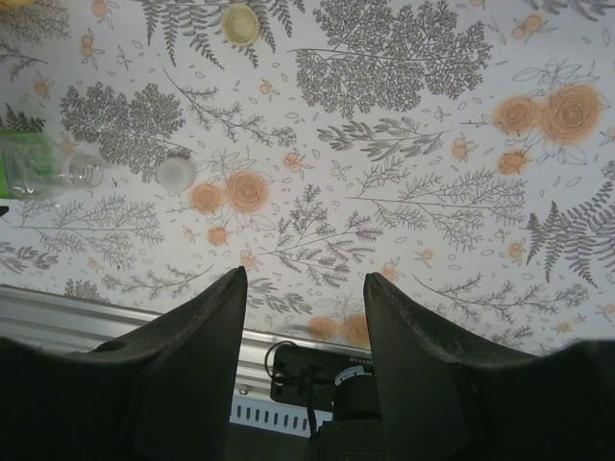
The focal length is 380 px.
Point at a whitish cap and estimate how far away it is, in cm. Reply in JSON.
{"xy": [176, 173], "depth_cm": 35.6}
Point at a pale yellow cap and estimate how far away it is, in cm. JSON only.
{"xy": [240, 21], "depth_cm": 31.1}
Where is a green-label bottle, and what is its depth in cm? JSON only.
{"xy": [38, 165], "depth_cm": 34.3}
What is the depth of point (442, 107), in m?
0.314
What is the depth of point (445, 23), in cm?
29.4
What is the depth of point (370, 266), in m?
0.366
